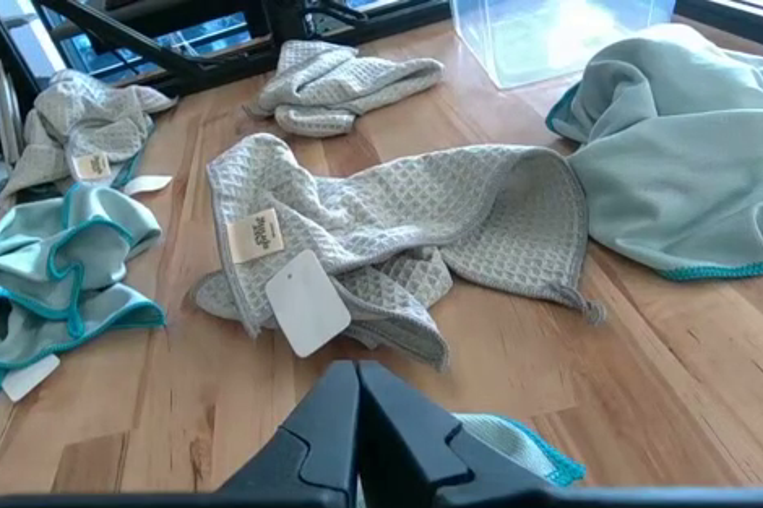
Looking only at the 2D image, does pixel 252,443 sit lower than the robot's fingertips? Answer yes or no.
yes
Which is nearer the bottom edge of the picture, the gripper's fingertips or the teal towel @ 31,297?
the gripper's fingertips
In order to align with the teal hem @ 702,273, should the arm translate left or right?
right
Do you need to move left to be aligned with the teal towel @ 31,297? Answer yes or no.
yes
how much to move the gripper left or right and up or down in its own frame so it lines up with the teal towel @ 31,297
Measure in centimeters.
left: 20.1 centimeters / down: 7.1 centimeters
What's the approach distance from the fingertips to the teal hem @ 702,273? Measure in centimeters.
15.0 centimeters
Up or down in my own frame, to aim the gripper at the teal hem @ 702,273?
down
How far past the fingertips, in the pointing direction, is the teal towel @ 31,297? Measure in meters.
0.234 meters
